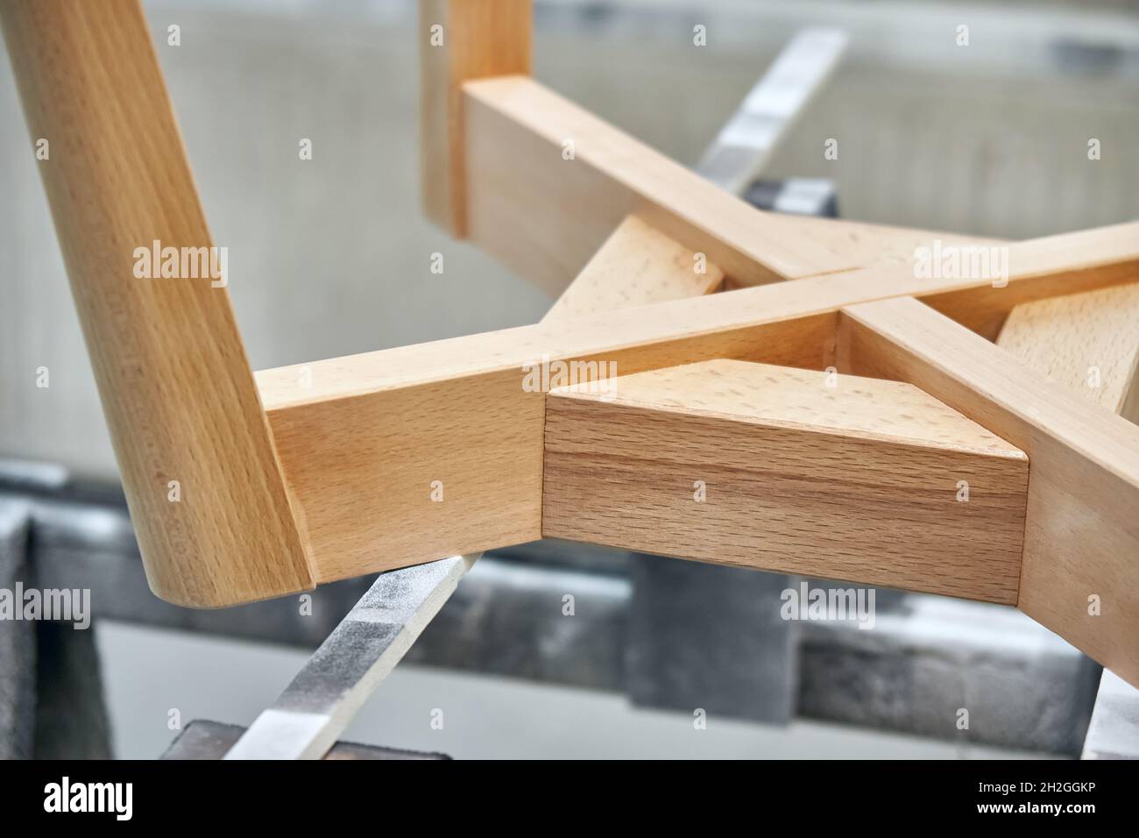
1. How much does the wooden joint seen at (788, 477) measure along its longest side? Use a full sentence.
The object referred to as the wooden joint seen at (788, 477) is roughly 13.0 centimeters long.
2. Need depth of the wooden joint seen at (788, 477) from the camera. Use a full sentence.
From where the picture was taken, the wooden joint seen at (788, 477) is about 58.3 centimeters away.
